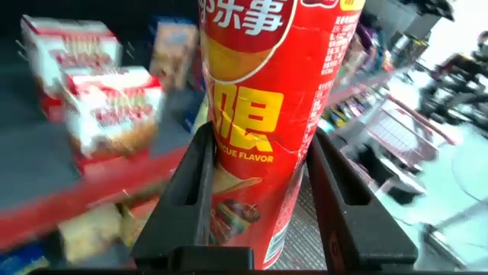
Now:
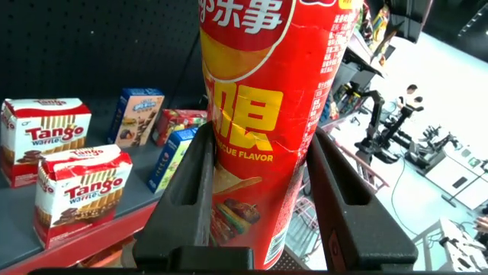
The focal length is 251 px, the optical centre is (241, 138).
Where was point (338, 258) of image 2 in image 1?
on the gripper
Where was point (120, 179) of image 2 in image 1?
[150, 106]
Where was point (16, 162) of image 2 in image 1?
[46, 89]
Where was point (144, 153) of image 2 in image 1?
[179, 96]
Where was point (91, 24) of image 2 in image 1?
out of view
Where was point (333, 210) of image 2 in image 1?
on the gripper
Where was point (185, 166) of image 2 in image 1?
on the gripper
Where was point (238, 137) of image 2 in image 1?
moved
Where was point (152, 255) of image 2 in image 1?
on the gripper
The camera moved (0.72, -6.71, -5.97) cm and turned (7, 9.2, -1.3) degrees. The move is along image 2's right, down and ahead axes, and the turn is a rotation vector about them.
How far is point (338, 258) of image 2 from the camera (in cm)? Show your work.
Match in image 1: it moves with the camera, so can't triangulate
Estimated depth ≈ 8.0 cm
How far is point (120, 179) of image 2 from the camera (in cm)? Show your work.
Match in image 1: (150, 106)
Lens distortion: small
Without the rotation = (150, 106) rotated by (-7, -9.2, 1.3) degrees = (103, 133)
Disparity in y = 133 − 179 = -46 px
Pixels from centre = 133 − 138 = -5 px
Depth = (focal length × move down − pixels from centre × move ahead) ÷ disparity = (251 × (-6.71) − (-5) × (-5.97)) ÷ (-46) = (-1684.21 − 29.85) ÷ (-46) = -1714.06 ÷ (-46) = 37.3 cm
